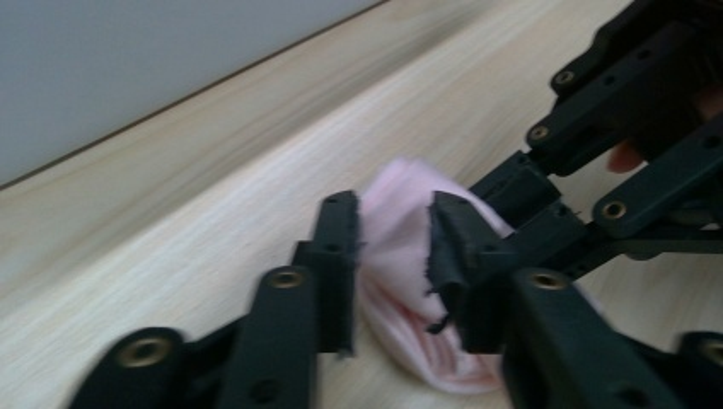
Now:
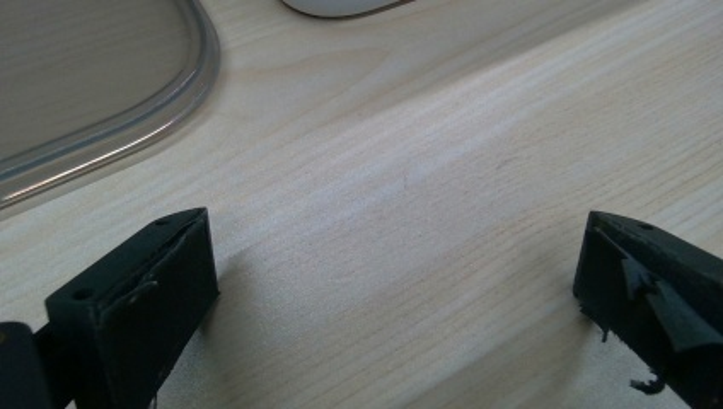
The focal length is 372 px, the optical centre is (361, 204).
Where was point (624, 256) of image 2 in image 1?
on the gripper
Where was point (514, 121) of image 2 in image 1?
[154, 300]
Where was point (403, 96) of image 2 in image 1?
[23, 296]
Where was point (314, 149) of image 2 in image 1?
out of view
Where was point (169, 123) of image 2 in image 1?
out of view
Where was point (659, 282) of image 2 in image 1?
on the gripper
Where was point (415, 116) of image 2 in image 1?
[34, 321]
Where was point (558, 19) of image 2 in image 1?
[218, 163]
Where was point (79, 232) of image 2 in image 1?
out of view
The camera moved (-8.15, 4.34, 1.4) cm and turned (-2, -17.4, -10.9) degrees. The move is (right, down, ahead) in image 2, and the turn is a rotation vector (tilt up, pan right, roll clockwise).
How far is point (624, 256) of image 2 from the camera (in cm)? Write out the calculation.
Same point in image 1: it moves with the camera, so can't triangulate
Depth: about 6.7 cm
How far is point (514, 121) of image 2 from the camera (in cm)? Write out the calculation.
Same point in image 1: (154, 300)
Lens distortion: small
With the camera's turn undone = (154, 300) rotated by (2, 17.4, 10.9) degrees = (273, 250)
Parallax in x = 273 - 514 = -241 px
Pixels from centre = 273 - 361 = -88 px
Depth = (focal length * move right - pixels from centre * move ahead) / parallax = (372 * (-8.15) - (-88) * 1.4) / (-241) = (-3031.8 - (-123.2)) / (-241) = -2908.6 / (-241) = 12.1 cm
